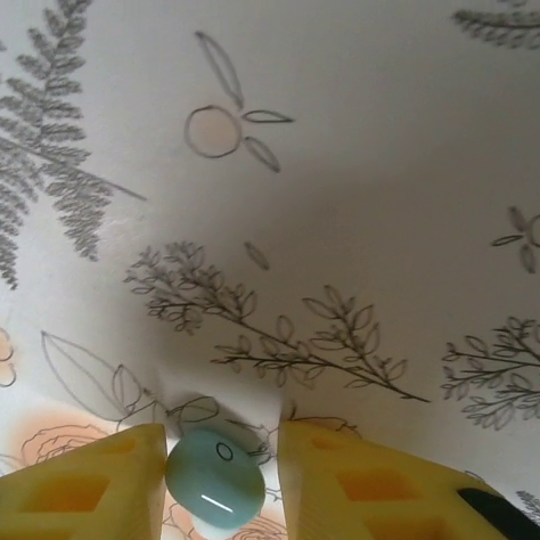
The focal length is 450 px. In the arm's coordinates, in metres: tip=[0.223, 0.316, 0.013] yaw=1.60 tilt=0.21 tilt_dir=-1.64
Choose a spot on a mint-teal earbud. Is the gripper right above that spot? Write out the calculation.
Mint-teal earbud: at (214, 484)
Going straight down, the gripper lands at: (223, 442)
Error right in the image ≈ 0.000 m
Error up in the image ≈ -0.003 m
Image right, in the arm's axes = (cos(yaw), sin(yaw)) = (cos(1.60), sin(1.60)) = (-0.029, 1.000)
Image up, in the arm's axes = (-sin(yaw), cos(yaw)) = (-1.000, -0.029)
Move = error right × image right + error up × image up = 0.000 × (-0.029, 1.000) + (-0.003) × (-1.000, -0.029) = (0.003, 0.000) m
Goal = tip + move = (0.223, 0.316) + (0.003, 0.000) = (0.226, 0.316) m
Distance to move = √(0.003² + 0.000²) = 0.003 m
Lined up (within 0.02 m)? 0.003 < 0.02, so yes
